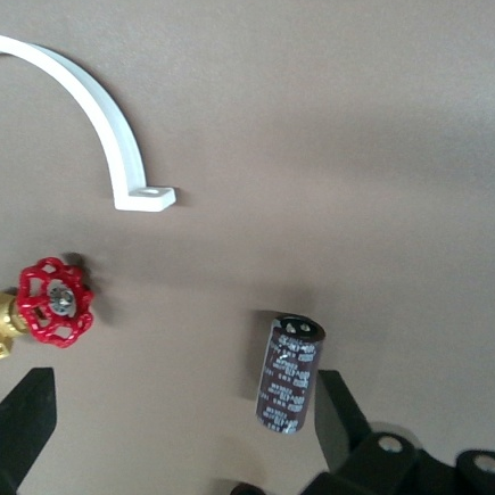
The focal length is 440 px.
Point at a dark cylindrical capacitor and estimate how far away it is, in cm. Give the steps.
Position in the image: (290, 373)
Edges: (277, 431), (300, 316)
Size in the image = √((300 − 277)² + (431 − 316)²) = 117 px
Real size ≈ 6.6 cm
Depth = focal length × real size ÷ size in the image = 440 × 6.6 ÷ 117 = 24.8 cm
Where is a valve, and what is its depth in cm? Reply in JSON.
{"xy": [39, 310], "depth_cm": 23.7}
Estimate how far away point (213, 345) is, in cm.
27.5
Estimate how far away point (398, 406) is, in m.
0.268
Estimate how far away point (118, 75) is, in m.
0.238
